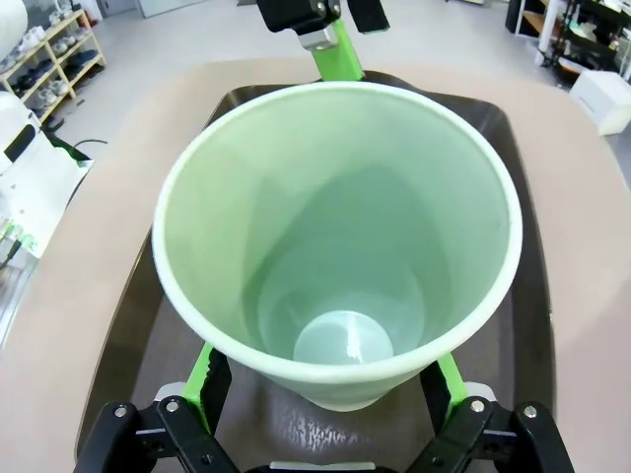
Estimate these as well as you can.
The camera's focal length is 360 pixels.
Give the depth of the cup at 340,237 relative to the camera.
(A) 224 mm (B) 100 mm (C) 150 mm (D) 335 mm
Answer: (C)
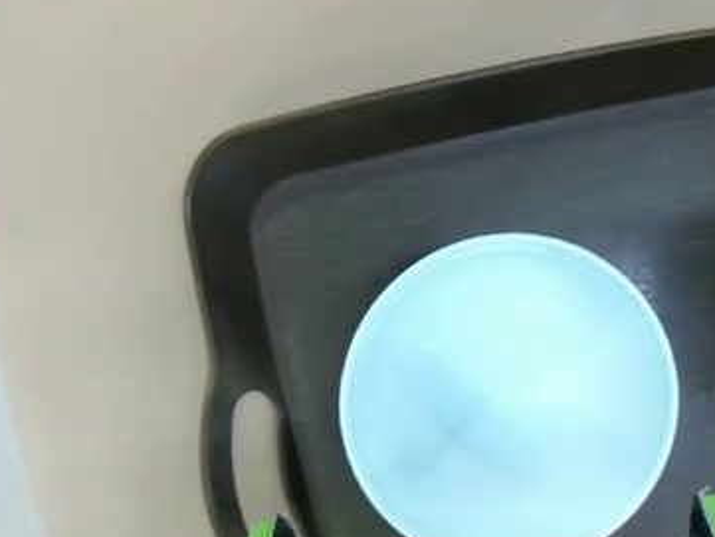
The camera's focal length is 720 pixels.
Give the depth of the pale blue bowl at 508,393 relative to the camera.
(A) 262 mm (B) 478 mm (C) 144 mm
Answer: (A)
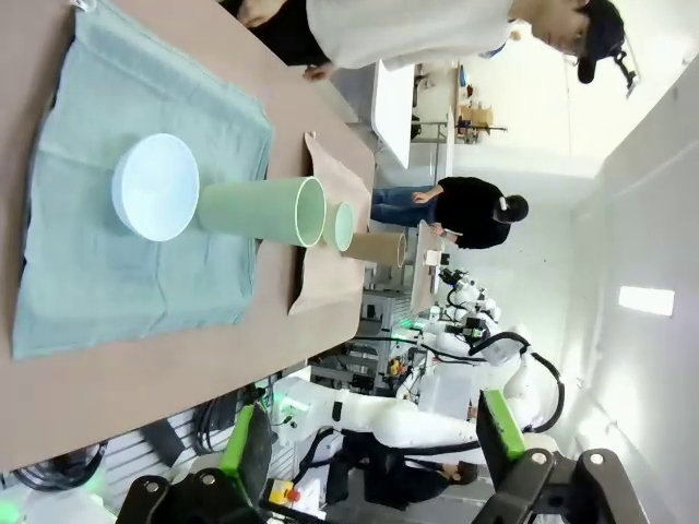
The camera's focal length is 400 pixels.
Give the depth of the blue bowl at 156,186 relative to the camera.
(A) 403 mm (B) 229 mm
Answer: (A)
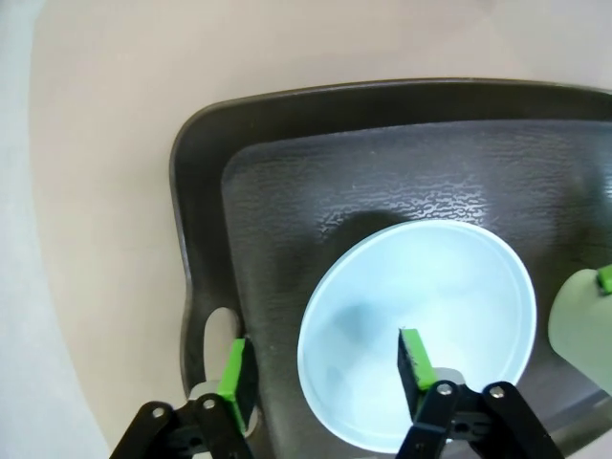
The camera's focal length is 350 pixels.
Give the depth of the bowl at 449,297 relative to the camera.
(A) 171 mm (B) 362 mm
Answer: (A)
